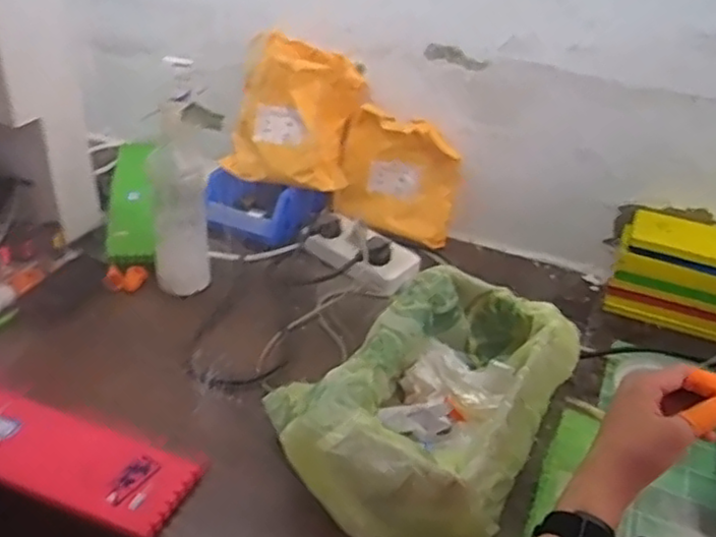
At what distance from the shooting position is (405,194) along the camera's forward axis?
956 millimetres

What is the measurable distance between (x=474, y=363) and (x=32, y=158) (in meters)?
0.573

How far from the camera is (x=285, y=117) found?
0.909 metres

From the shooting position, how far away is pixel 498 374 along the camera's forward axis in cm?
66.5

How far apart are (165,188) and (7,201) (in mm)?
203

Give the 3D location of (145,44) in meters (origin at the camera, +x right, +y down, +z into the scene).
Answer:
(-0.326, -0.346, 1.083)

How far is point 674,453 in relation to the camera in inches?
21.21

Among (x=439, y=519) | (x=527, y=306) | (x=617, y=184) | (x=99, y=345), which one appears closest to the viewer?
(x=439, y=519)

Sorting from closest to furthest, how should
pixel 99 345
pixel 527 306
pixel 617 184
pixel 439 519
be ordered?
pixel 439 519 < pixel 527 306 < pixel 99 345 < pixel 617 184

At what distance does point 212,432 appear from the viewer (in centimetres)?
67.1

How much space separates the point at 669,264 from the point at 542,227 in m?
0.186

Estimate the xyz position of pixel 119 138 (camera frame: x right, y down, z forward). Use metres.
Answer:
(-0.393, -0.214, 1.161)

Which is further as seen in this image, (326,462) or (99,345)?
(99,345)

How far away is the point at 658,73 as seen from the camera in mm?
815

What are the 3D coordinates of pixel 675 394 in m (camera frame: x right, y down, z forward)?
(0.267, 0.105, 0.573)

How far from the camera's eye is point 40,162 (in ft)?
2.768

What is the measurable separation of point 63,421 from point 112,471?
9.1 cm

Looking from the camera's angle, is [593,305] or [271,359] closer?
[271,359]

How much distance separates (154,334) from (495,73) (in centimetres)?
51.5

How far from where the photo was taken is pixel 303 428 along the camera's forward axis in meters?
0.575

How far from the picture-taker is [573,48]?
85.2 cm

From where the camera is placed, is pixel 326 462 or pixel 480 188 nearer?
pixel 326 462

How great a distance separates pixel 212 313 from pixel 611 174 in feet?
1.712
